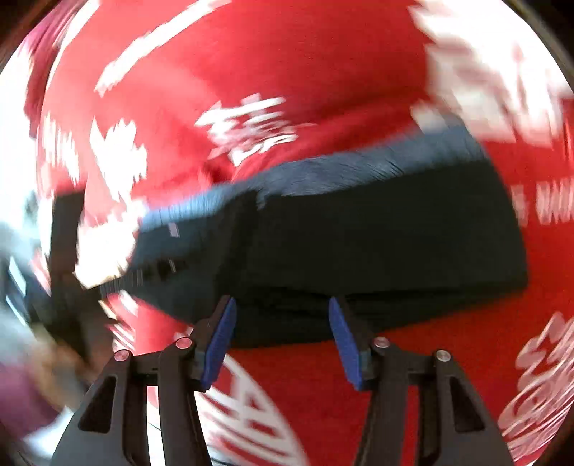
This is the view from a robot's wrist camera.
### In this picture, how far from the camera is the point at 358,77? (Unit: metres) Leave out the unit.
0.198

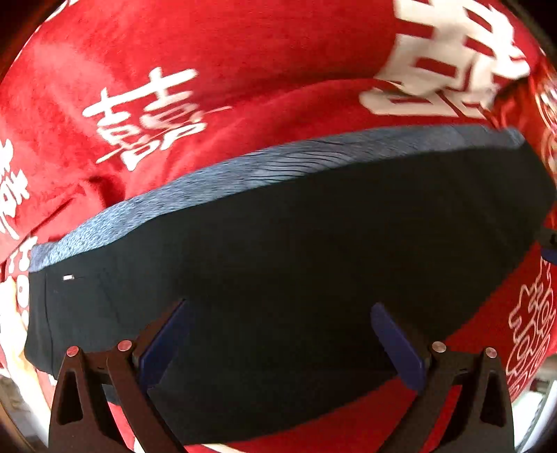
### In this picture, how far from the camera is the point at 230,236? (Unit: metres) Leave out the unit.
0.147

